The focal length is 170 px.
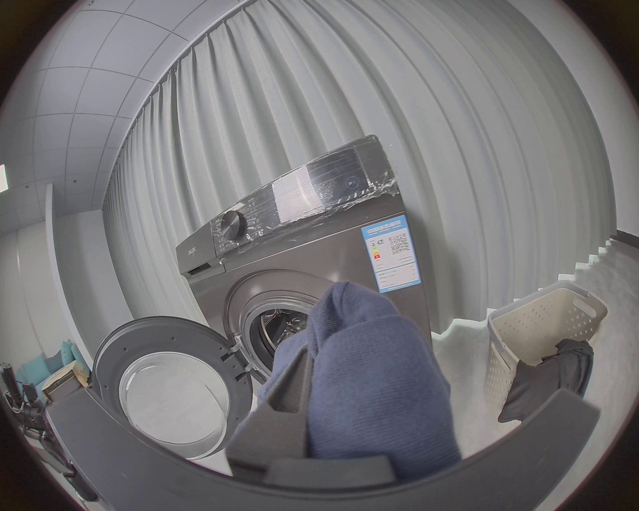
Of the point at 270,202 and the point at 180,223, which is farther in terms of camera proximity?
the point at 180,223

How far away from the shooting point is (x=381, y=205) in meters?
0.236

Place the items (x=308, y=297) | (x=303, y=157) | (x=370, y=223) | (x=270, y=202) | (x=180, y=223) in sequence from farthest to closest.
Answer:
(x=180, y=223) > (x=303, y=157) > (x=308, y=297) > (x=270, y=202) > (x=370, y=223)

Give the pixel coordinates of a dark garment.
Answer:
(548, 380)

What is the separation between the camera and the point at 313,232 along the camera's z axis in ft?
0.907

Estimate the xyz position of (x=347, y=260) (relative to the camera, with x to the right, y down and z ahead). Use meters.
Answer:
(0.046, 0.008, 0.273)

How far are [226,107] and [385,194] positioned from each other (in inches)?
48.70

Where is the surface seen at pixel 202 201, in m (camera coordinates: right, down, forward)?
(-0.780, -0.360, 0.989)

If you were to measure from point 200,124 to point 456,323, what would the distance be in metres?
2.040

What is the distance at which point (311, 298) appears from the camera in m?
0.325

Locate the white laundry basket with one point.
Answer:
(546, 326)

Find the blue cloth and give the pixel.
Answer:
[375,392]

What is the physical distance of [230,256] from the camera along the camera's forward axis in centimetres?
34.8

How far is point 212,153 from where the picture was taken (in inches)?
35.57

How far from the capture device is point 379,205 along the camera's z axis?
0.237 metres

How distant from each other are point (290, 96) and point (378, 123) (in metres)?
0.474

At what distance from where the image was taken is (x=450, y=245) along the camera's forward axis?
0.719 m

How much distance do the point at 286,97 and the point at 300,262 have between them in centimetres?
91.0

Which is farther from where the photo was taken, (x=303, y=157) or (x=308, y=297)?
(x=303, y=157)

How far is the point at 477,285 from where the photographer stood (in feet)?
2.172
